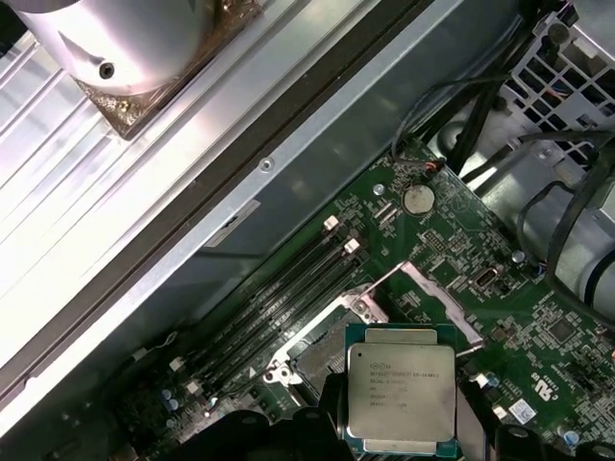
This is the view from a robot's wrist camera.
the cpu cover at 436,293 depth from viewpoint = 25.0 cm
distant one of the point at 342,427, the point at 28,276 = The point at 28,276
the point at 28,276 → the cpu cover at 436,293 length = 34.0 cm
front-most of the point at 141,258, the point at 532,398 = The point at 141,258
the point at 342,427 → the point at 531,87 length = 22.1 cm
